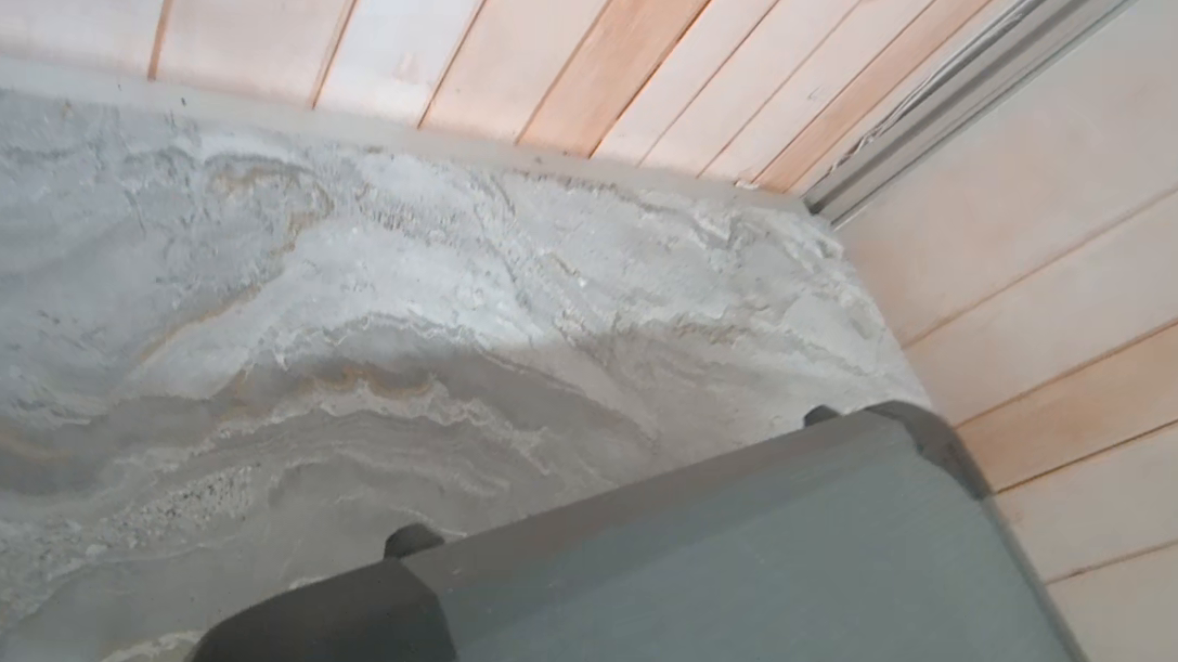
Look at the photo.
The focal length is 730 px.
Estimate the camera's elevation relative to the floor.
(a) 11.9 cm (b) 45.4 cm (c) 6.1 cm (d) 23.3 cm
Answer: d
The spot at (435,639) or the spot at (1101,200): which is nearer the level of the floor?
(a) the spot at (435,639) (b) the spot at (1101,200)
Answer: a
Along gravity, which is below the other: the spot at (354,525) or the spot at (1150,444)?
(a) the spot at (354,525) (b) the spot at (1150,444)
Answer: a
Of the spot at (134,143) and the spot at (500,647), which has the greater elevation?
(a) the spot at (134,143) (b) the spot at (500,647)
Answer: b
